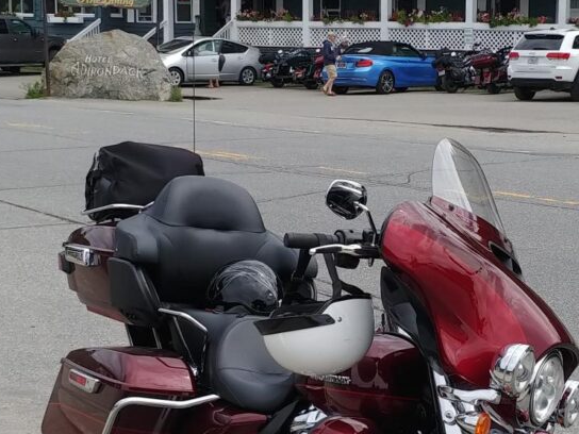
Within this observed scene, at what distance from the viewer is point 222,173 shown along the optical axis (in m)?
15.4

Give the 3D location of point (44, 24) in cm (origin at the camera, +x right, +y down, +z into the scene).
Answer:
(-628, -493, 3629)

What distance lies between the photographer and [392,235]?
126 inches

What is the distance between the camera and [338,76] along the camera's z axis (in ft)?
115

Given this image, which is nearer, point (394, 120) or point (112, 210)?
point (112, 210)

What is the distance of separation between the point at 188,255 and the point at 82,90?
94.9 feet

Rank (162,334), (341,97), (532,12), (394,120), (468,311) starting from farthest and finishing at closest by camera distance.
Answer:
(532,12) → (341,97) → (394,120) → (162,334) → (468,311)

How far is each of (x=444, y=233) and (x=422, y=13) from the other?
126ft

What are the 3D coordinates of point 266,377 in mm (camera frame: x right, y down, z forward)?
(-65, 454, 3930)

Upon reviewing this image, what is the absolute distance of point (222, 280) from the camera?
4.37 meters

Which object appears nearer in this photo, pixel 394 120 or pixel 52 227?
pixel 52 227

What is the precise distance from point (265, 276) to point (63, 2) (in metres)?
32.3

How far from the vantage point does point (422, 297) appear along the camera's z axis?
3159 millimetres

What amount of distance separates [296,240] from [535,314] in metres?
0.75

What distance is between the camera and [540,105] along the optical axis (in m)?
30.2

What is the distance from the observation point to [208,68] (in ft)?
123

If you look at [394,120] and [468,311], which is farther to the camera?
[394,120]

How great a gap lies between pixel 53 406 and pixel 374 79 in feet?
101

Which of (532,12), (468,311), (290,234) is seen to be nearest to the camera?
(468,311)

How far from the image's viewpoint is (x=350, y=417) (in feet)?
11.4

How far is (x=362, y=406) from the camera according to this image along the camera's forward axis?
3451 mm

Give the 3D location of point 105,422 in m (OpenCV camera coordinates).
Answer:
(-0.56, 0.63, 4.24)

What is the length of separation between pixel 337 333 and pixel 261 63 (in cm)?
3800
